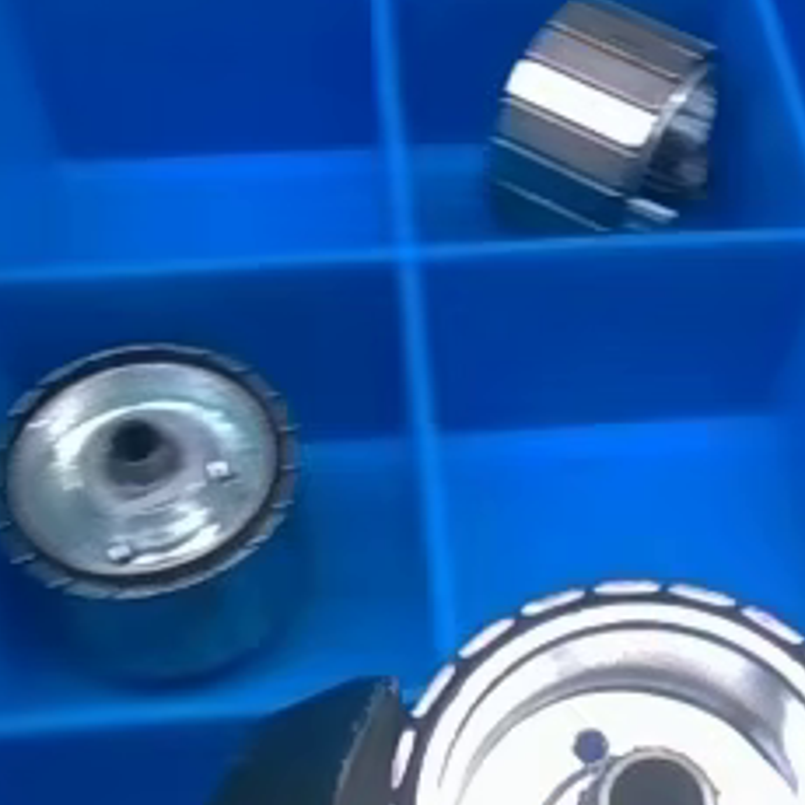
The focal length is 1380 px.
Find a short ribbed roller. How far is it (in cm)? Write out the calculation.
Location: (610, 92)
Opposite edges: (500, 104), (713, 128)
Apparent size = sqrt((713 - 500)^2 + (128 - 104)^2) = 214 px
True size: about 3.0 cm
Depth = focal length * true size / apparent size = 1380 * 3.0 / 214 = 19.3 cm
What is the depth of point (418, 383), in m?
0.16
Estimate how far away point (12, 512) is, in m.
0.15
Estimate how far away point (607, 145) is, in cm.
19.0
